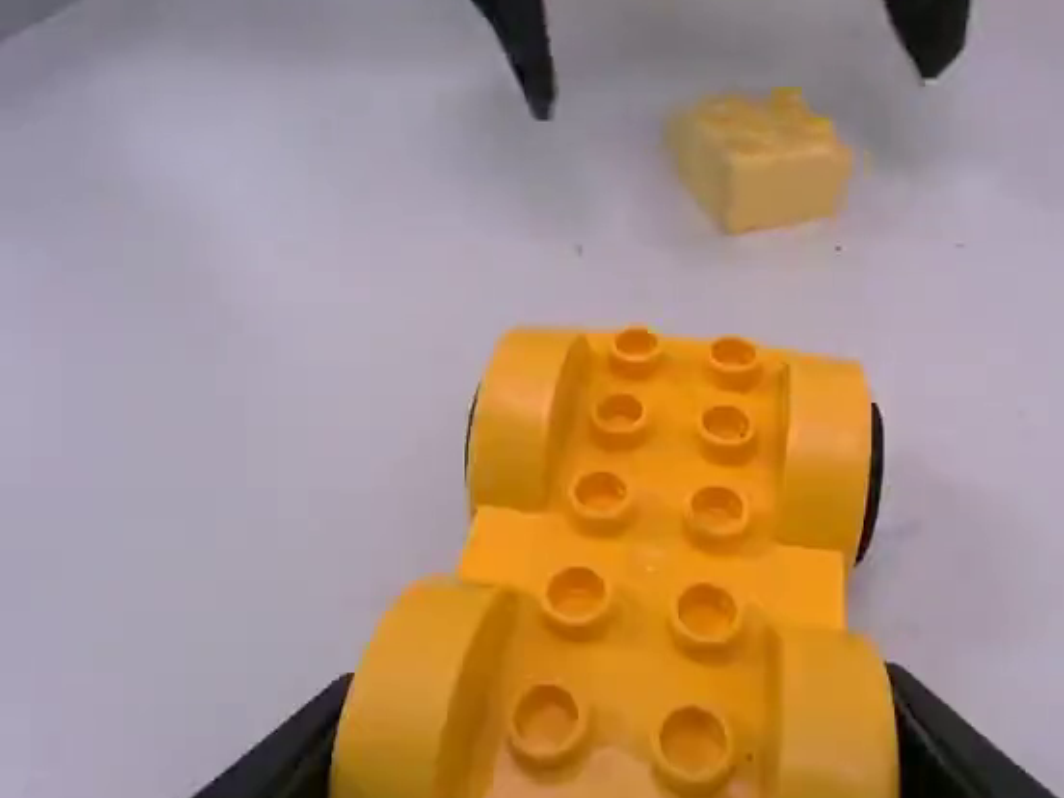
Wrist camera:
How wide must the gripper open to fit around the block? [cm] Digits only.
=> 4.6
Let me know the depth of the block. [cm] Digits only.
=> 18.3
